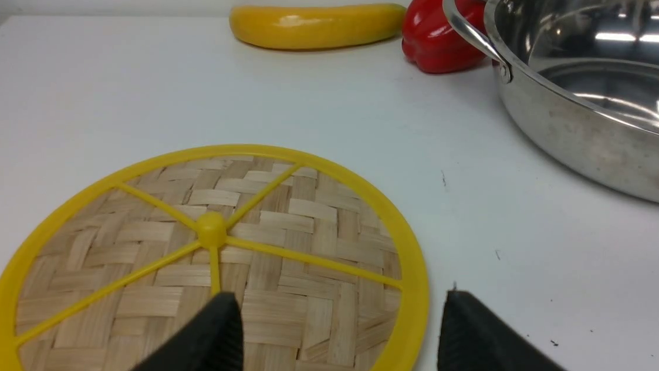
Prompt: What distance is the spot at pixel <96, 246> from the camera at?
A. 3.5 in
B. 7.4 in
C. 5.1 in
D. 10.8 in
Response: D

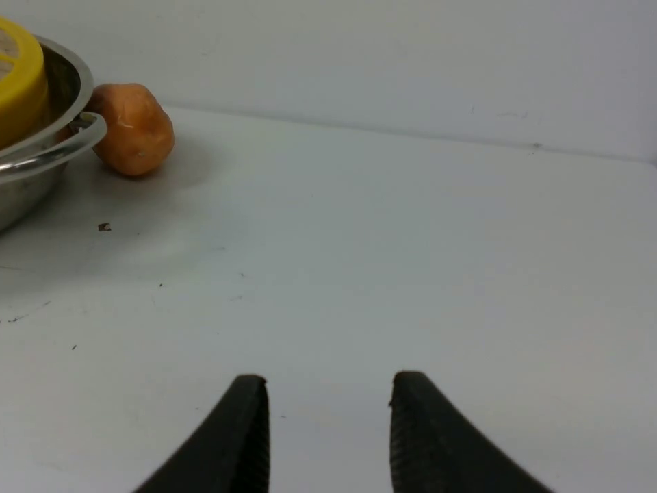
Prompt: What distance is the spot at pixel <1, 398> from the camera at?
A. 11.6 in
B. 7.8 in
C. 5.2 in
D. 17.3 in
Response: A

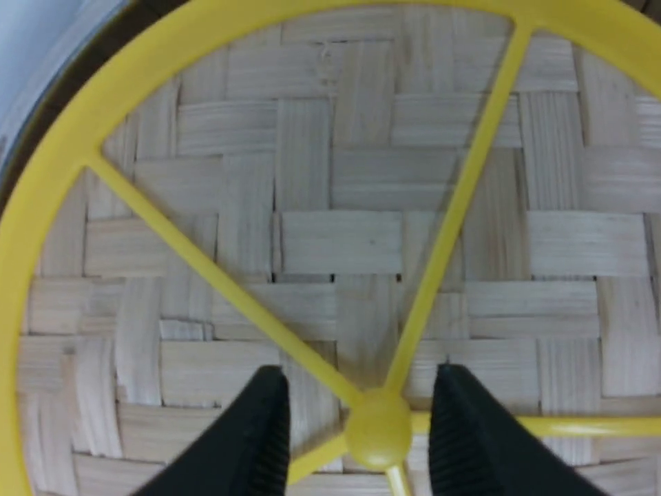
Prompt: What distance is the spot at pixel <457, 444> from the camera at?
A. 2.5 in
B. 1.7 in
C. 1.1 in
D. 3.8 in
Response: D

